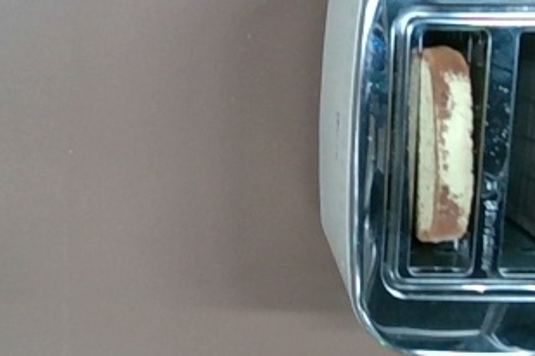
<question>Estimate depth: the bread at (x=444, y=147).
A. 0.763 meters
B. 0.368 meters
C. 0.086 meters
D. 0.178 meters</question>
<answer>B</answer>
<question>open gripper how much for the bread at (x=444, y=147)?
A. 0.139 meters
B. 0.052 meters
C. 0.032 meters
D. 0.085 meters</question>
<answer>C</answer>
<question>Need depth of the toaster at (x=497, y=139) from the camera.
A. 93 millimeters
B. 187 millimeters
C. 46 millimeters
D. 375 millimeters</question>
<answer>D</answer>
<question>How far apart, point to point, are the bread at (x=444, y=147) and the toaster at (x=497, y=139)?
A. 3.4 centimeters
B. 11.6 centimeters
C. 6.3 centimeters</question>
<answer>A</answer>
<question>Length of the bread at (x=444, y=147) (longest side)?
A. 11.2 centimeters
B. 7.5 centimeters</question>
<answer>A</answer>
